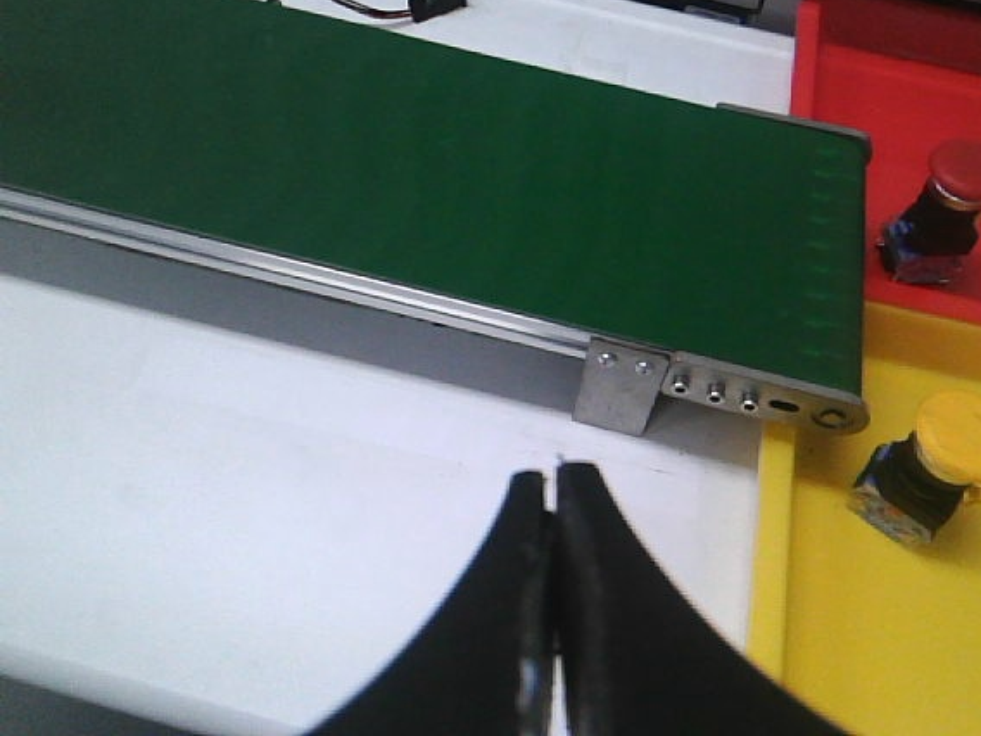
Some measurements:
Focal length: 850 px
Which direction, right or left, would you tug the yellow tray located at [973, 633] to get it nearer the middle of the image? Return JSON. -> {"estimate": "left"}
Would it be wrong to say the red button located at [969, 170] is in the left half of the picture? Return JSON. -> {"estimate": "yes"}
